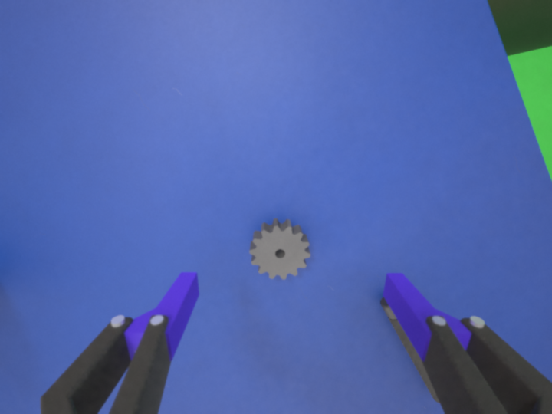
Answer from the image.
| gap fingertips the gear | 4 centimetres |
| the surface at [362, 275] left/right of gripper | Right |
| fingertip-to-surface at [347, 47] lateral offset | Right 3 centimetres |
